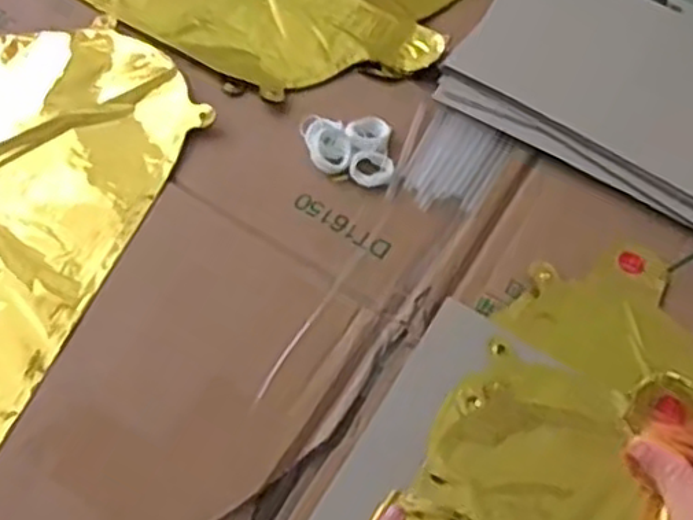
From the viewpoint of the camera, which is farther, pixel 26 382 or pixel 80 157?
pixel 80 157

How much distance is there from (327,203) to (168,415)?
0.514 feet

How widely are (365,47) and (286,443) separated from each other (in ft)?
0.913

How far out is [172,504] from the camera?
1.358 feet

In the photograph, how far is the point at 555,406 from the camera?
450mm

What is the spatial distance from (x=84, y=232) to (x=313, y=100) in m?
0.169

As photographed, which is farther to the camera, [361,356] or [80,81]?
[80,81]

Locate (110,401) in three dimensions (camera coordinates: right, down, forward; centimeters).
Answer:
(-12.1, 7.2, 43.4)

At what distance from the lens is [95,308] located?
459 millimetres

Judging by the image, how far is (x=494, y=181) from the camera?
526mm

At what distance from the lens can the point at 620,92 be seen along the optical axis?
0.627 metres

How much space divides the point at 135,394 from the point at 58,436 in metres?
0.042

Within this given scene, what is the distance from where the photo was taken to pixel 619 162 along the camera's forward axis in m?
0.549

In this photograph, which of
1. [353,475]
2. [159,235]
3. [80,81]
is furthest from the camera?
[80,81]

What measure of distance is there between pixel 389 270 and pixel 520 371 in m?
0.092

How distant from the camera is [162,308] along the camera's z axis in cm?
46.0

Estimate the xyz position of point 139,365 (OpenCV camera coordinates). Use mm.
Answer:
(-109, 55, 443)

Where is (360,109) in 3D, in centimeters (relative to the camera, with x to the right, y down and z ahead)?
(0.9, -9.9, 54.3)

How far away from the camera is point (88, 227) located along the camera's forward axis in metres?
0.480

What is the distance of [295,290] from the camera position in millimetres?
477

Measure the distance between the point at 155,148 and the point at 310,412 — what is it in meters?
0.188

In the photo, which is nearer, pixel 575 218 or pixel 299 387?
pixel 299 387

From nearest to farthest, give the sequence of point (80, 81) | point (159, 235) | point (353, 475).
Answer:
point (353, 475) < point (159, 235) < point (80, 81)
